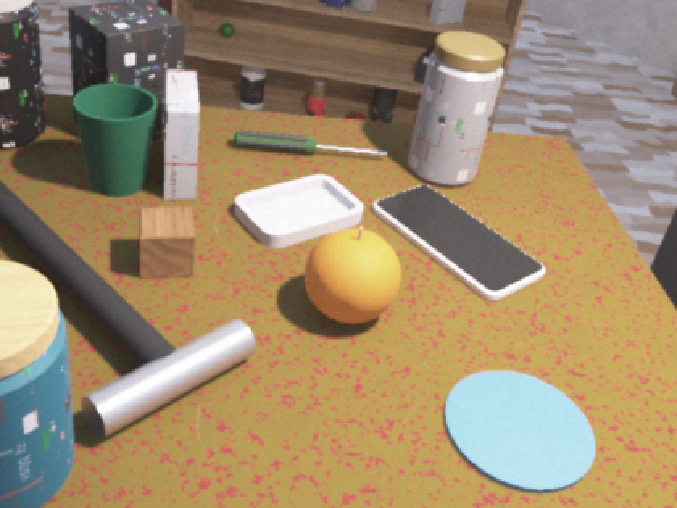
The phone at pixel (460, 242) sits 0.665 metres from the camera.
Along the camera's viewing axis, the block at pixel (166, 242) is 0.571 metres out.
The distance between the lens and the surface at (5, 99) is 0.667 metres.
The z-distance from the camera to the surface at (116, 47) is 0.665 metres.
The z-distance from the camera to the surface at (255, 221) is 0.641 metres.
The surface at (95, 78) sits 0.693 metres from the camera.
The image puts the surface at (569, 474) at a depth of 0.489 metres.
